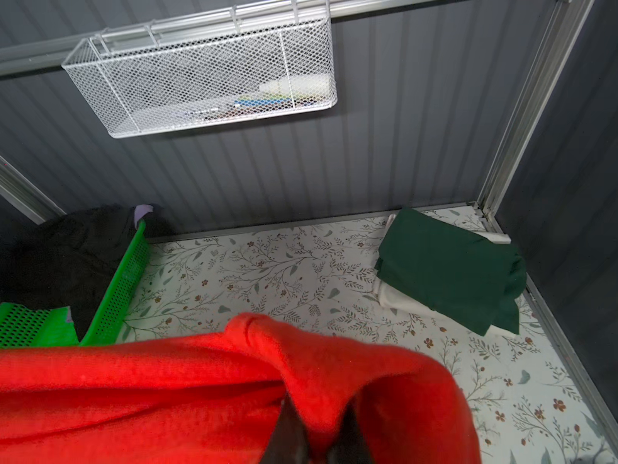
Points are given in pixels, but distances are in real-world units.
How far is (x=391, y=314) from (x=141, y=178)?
680 mm

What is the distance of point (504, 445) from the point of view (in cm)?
38.3

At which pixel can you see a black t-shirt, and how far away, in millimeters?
(69,257), 656 millimeters

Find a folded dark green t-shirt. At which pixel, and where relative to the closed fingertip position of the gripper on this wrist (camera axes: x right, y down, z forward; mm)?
(442, 265), offset (260, 13, 407)

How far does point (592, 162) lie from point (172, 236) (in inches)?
38.03

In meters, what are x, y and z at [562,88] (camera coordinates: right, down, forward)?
(0.450, -0.238, 0.437)

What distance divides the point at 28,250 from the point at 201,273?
417 mm

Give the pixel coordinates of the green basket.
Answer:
(121, 289)

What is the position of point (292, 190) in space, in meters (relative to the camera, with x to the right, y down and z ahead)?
(-0.045, -0.105, 0.696)

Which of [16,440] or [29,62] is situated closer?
[16,440]

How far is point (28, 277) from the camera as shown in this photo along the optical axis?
636 mm

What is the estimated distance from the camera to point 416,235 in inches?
21.85

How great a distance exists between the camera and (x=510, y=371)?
436 millimetres

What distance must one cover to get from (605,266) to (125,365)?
2.013 feet

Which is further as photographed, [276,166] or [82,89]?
[276,166]

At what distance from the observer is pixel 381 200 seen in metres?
0.711

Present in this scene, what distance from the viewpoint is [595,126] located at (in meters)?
0.386

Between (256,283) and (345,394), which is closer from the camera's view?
(345,394)

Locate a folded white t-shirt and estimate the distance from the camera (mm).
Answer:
[402,301], 519 mm

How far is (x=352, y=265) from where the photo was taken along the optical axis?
62.7cm

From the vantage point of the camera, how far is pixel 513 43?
441mm
